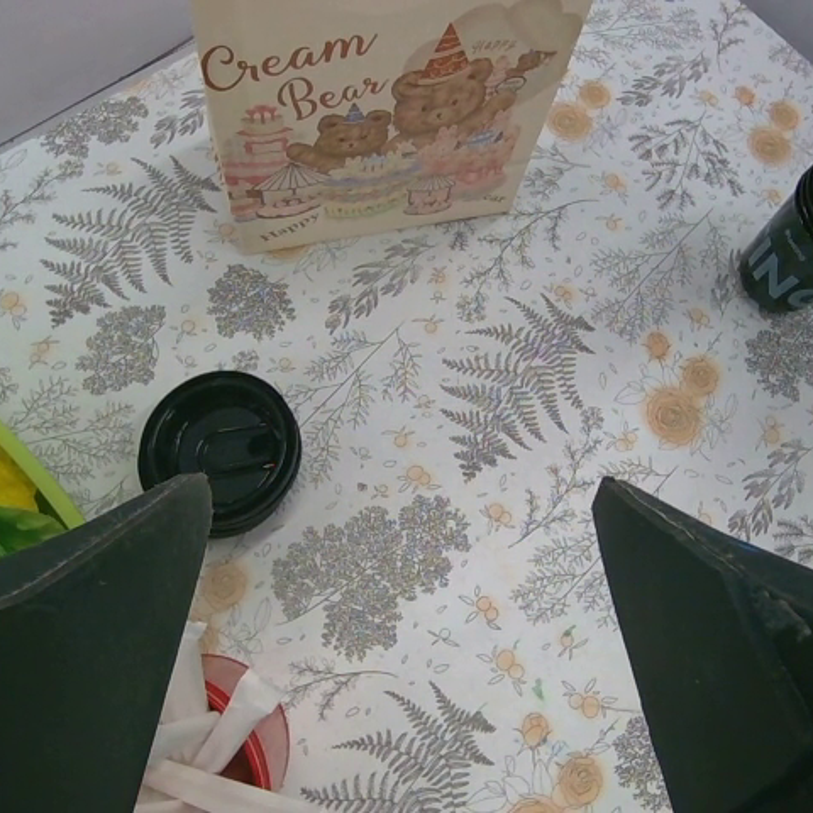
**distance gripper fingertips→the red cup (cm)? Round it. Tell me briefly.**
17 cm away.

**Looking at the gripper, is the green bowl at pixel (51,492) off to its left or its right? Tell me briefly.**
Going by the photo, left.

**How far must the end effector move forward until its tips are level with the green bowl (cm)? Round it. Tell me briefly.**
Approx. 10 cm.

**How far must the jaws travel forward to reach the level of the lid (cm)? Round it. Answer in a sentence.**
It's 17 cm.

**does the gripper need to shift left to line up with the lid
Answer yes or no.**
yes

